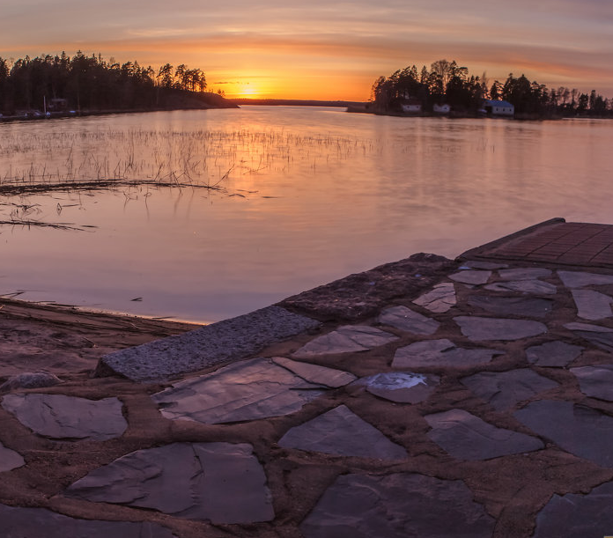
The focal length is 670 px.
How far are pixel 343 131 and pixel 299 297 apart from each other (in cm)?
5539

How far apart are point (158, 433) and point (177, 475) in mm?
341

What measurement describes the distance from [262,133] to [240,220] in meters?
38.5

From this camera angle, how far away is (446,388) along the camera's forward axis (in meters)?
3.27

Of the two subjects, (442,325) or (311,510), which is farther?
(442,325)

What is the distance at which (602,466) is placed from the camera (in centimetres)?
256

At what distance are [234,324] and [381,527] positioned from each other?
2241mm

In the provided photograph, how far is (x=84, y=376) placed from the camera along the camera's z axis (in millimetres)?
3878

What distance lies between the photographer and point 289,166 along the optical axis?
26890mm

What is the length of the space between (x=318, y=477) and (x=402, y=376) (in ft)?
3.44

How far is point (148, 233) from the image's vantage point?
12608 millimetres

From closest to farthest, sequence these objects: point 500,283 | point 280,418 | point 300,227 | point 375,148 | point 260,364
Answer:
point 280,418, point 260,364, point 500,283, point 300,227, point 375,148

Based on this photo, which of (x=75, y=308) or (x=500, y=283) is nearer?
(x=500, y=283)

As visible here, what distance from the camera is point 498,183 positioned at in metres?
24.3

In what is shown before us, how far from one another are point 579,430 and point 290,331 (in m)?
1.85

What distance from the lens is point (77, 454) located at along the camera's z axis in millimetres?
2607

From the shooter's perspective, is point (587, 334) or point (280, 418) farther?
point (587, 334)

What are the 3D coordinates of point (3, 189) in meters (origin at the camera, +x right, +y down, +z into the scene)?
(-8.43, -2.21, 18.13)

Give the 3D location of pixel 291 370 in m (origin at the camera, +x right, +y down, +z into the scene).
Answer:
(-0.08, 0.54, 3.55)

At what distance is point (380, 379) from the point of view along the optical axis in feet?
11.1

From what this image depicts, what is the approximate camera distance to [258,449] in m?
2.69

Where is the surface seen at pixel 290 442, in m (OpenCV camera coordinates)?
(-0.07, 0.71, 2.76)

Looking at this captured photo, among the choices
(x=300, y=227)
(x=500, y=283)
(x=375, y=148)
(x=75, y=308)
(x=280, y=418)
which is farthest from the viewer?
(x=375, y=148)
